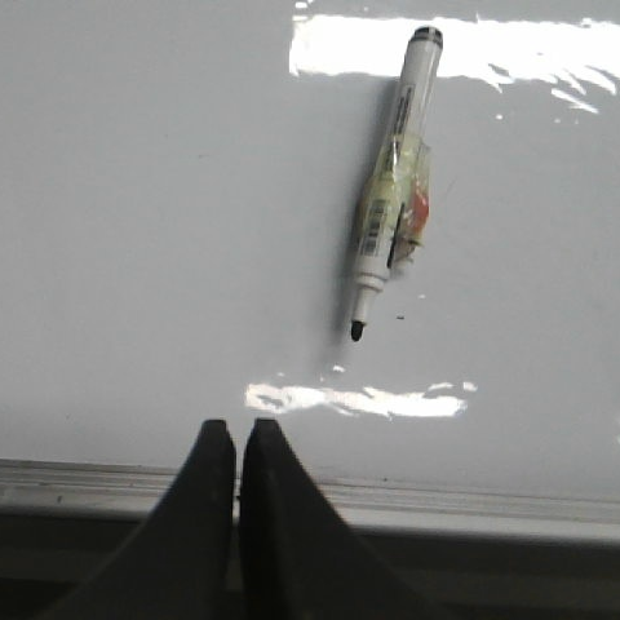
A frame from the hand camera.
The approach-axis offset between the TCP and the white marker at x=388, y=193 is 15.6 centimetres.
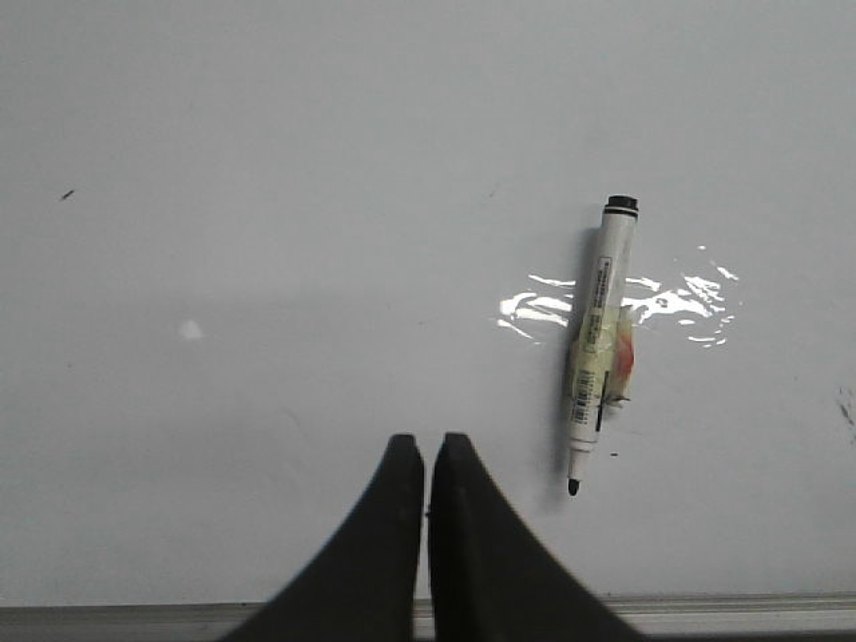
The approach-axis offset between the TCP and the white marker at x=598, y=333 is 17.1 centimetres.
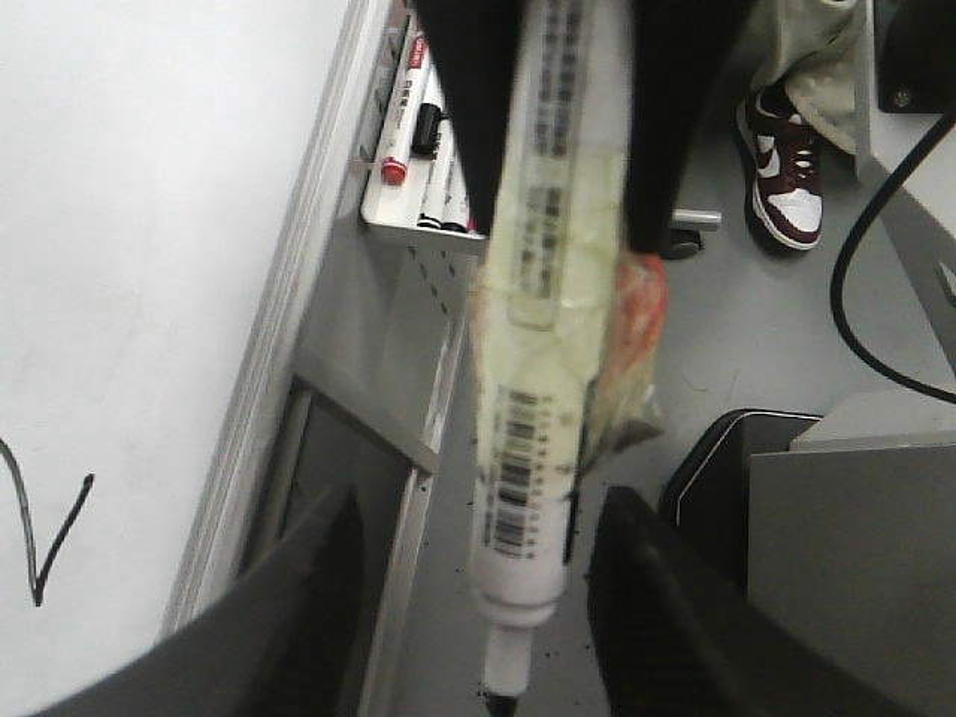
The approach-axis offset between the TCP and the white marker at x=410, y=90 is 41.2 centimetres.
